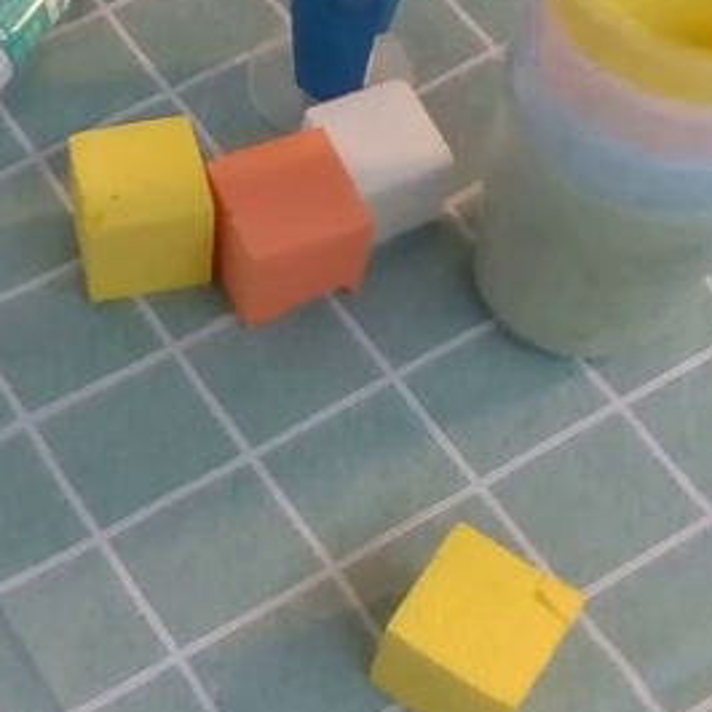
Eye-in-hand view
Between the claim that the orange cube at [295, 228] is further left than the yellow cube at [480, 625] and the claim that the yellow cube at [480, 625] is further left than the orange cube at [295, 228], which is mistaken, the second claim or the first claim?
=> The second claim
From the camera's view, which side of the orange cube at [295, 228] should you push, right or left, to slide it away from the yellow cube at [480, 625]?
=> Right
